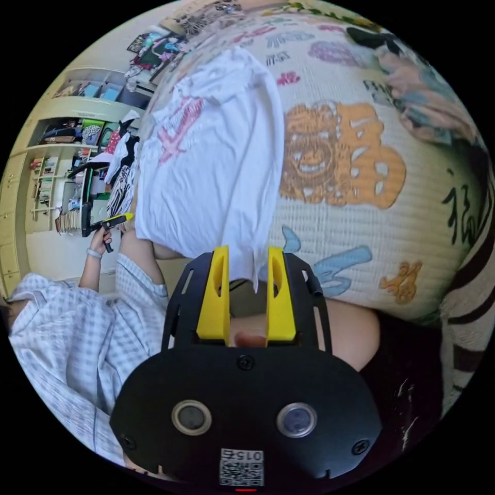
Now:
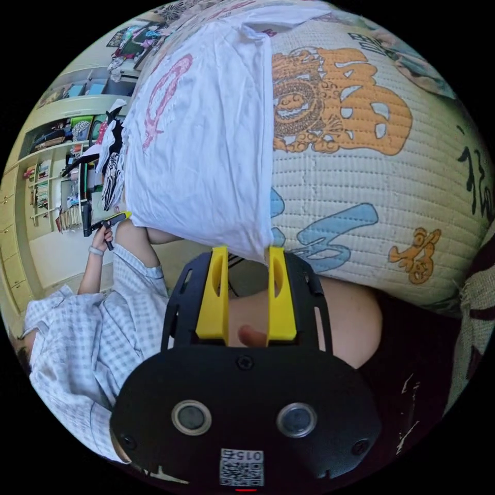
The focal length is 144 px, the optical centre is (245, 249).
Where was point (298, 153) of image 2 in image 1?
[314, 205]
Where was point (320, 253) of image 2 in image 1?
[327, 283]
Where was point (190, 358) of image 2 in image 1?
on the gripper
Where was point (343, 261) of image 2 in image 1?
[344, 289]
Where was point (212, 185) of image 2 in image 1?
[236, 220]
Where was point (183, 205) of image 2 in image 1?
[203, 233]
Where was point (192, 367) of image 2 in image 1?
on the gripper
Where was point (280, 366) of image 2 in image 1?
on the gripper
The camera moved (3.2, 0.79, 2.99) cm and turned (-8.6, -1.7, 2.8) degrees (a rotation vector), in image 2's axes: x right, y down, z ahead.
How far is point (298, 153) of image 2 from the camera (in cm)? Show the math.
Match in image 1: (314, 205)
Lens distortion: too large to triangulate
Depth by eye ~ 10.3 cm
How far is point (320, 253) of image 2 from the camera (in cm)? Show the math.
Match in image 1: (327, 283)
Lens distortion: too large to triangulate
Depth by eye ~ 11.9 cm
